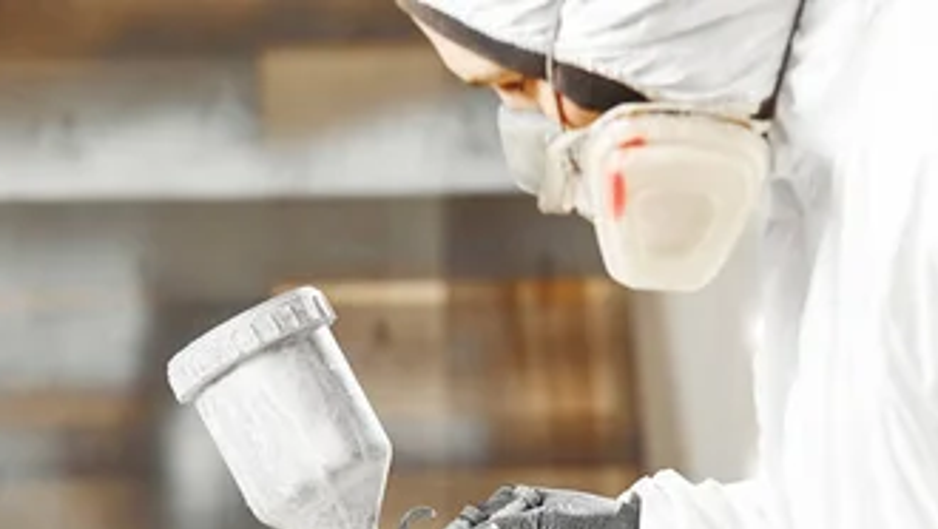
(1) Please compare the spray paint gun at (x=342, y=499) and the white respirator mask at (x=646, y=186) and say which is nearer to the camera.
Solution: That would be the white respirator mask.
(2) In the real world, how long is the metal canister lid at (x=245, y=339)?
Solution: Probably 0.1 meters.
